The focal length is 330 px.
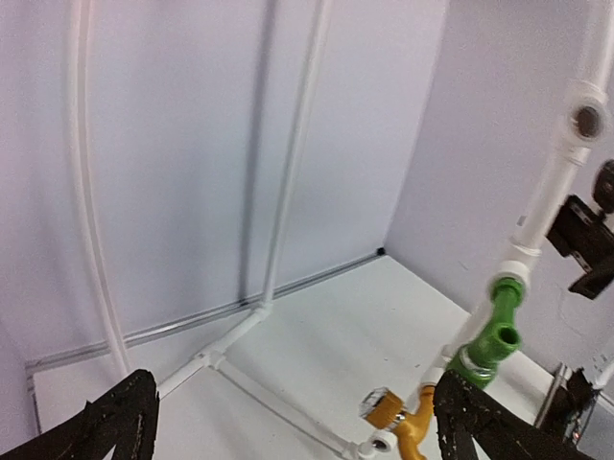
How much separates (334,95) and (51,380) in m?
0.870

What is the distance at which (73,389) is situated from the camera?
0.485m

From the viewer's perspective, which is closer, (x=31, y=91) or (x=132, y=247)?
(x=31, y=91)

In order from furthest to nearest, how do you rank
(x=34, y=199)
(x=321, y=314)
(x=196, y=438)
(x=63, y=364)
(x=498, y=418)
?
(x=321, y=314), (x=63, y=364), (x=196, y=438), (x=34, y=199), (x=498, y=418)

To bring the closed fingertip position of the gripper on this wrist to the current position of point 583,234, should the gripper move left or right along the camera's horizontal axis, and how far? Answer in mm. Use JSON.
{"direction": "right", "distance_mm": 354}

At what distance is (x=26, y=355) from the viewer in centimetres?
50.3

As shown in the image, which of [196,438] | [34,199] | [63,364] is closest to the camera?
[34,199]

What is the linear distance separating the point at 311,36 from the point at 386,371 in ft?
2.275

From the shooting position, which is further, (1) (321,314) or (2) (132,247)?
(1) (321,314)

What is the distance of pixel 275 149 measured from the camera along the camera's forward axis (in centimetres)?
67.1

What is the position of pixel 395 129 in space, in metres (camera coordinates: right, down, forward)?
(0.279, -0.271, 0.886)

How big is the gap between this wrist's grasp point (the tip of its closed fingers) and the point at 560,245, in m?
0.410

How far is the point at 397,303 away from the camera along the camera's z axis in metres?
0.900

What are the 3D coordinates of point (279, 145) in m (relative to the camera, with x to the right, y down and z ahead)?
(-0.040, -0.166, 0.672)

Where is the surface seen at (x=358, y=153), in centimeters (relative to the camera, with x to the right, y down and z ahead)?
(15.7, -18.6, 84.0)

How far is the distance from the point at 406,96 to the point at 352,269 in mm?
551

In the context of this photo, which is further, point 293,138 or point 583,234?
point 293,138

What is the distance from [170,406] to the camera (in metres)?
0.517

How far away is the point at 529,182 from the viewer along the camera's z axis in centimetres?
71.7

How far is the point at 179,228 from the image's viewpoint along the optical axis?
61.8cm

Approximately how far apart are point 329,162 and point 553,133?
0.595 meters

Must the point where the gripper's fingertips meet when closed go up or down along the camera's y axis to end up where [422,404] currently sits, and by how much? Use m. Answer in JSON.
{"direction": "down", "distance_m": 0.125}

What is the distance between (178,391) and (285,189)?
17.57 inches

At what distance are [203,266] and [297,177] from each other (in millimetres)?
294

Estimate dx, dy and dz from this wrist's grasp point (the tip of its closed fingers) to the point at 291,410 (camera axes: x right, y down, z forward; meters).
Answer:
(-0.015, 0.307, 0.465)

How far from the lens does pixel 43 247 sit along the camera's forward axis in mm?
455

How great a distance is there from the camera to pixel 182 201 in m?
0.594
